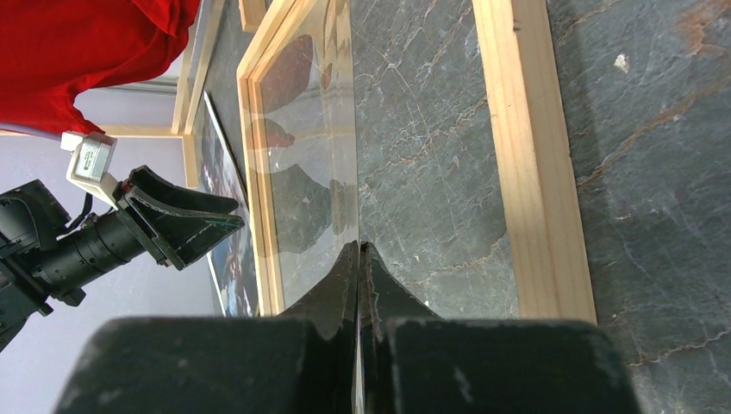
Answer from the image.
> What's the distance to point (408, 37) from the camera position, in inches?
Approximately 7.6 inches.
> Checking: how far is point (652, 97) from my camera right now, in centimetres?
I'd estimate 10.5 centimetres.
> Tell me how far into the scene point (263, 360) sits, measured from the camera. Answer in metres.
Approximately 0.031 metres.
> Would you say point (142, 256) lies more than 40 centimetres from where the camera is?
yes
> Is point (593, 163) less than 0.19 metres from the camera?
yes
